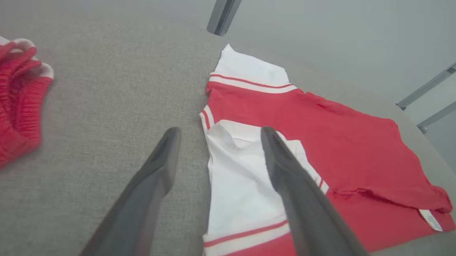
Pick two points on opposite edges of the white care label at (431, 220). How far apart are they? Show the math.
Actual size ≈ 3.8 cm
Edge pixels: (423, 209), (439, 231)
Apparent size = √((439 − 423)² + (231 − 209)²) = 27 px
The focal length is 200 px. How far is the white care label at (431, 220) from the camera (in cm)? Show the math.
Distance = focal length × actual size ÷ apparent size = 200 × 3.8 ÷ 27 = 28.1 cm
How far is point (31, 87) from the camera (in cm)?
16.9
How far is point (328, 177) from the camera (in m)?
0.247
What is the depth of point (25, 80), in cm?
16.8
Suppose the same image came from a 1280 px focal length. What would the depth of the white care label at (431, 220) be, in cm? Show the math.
Distance = focal length × actual size ÷ apparent size = 1280 × 3.8 ÷ 27 = 180.1 cm
